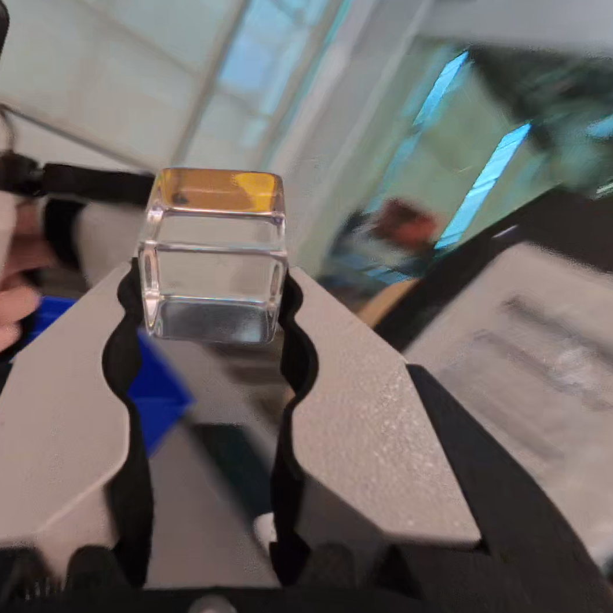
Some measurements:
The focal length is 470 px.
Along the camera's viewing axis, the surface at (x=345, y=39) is 3.515 m out.
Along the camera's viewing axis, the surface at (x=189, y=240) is 0.115 m out.
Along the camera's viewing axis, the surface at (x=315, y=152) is 3.646 m out.
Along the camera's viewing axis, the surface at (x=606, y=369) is 0.451 m out.
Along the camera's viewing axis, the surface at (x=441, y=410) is 0.088 m out.
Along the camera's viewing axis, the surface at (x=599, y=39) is 2.743 m out.
